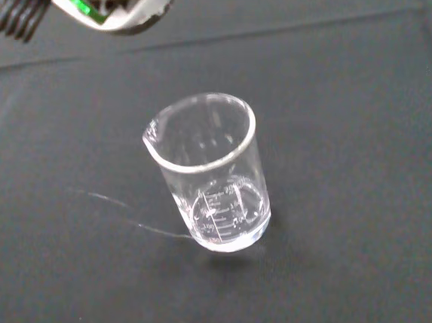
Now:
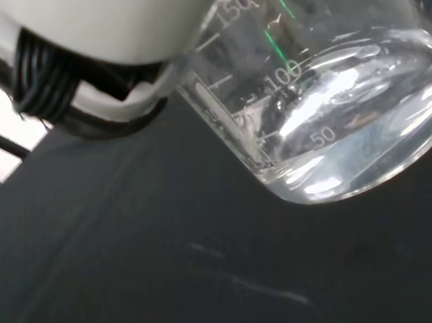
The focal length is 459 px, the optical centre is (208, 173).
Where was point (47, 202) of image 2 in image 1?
out of view
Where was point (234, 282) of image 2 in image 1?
[138, 226]
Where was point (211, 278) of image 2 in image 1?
[117, 223]
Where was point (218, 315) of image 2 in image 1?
[126, 253]
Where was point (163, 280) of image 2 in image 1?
[71, 225]
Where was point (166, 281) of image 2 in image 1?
[74, 226]
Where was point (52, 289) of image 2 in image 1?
out of view
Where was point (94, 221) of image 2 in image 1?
out of view
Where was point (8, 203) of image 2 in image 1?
out of view
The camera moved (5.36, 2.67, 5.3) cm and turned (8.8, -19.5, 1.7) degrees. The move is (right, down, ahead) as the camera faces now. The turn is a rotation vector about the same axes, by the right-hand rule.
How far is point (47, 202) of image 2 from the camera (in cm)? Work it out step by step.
In image 1: out of view, so can't triangulate
Depth by eye ~ 52.8 cm
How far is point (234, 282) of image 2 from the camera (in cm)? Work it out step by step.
In image 1: (138, 226)
Lens distortion: small
Corrected for the turn = (138, 226) rotated by (-8.8, 19.5, -1.7) degrees = (299, 300)
Disparity in x = 299 - 234 = 65 px
Pixels from centre = 299 - 208 = 91 px
Depth = (focal length * move right - pixels from centre * move ahead) / disparity = (459 * 5.36 - 91 * 5.3) / 65 = (2460.24 - 482.3) / 65 = 1977.94 / 65 = 30.4 cm
